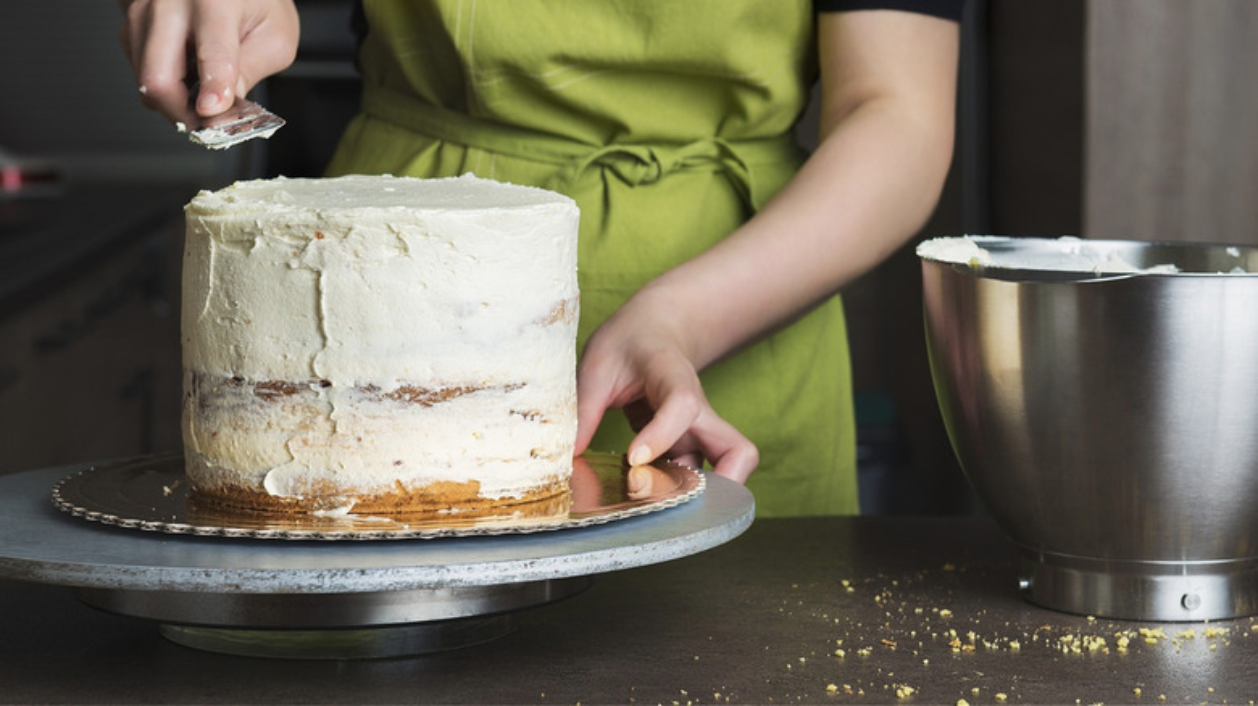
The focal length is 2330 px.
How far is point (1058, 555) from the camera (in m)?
1.090
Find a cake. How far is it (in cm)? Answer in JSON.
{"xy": [379, 344], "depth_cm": 105.4}
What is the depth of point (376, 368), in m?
1.058
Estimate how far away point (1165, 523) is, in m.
1.058
